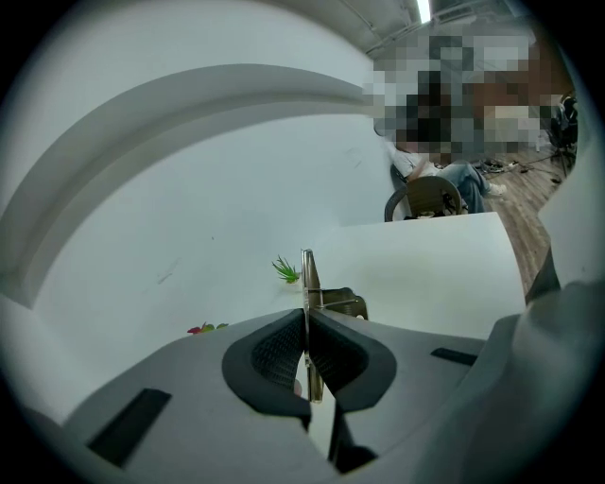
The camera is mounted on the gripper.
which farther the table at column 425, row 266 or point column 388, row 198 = point column 388, row 198
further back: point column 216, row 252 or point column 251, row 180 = point column 251, row 180
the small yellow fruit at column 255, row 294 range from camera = can't see any small yellow fruit
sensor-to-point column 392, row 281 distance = 287 millimeters
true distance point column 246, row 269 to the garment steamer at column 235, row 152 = not in frame
